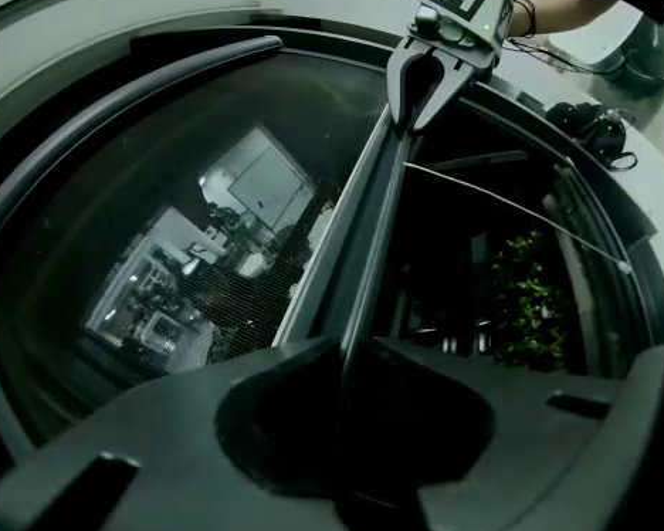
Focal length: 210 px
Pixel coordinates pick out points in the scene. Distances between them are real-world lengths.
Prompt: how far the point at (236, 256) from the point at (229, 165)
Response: 0.086 m.

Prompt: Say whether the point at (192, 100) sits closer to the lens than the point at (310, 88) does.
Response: Yes.

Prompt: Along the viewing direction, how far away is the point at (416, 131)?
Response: 0.200 m.

